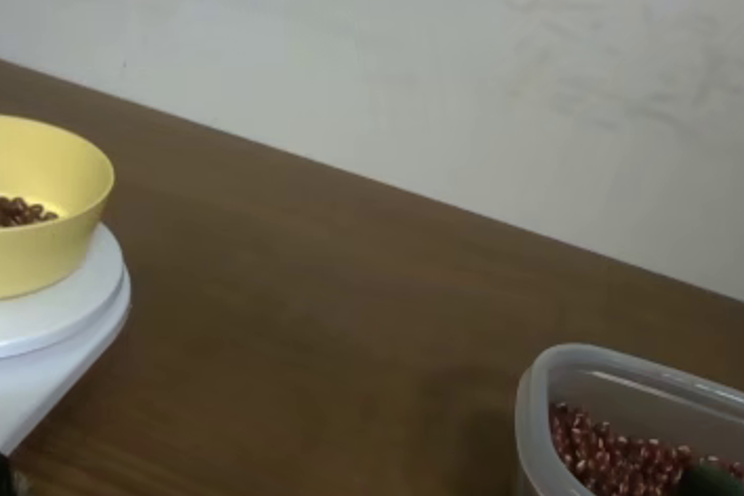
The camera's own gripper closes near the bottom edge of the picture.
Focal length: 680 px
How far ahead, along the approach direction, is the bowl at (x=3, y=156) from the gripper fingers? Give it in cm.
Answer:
28.3 centimeters.
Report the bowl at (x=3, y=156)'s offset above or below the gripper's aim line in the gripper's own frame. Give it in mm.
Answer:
Shift 40 millimeters down.
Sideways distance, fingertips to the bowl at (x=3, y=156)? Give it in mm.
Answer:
191 millimeters to the left, approximately.
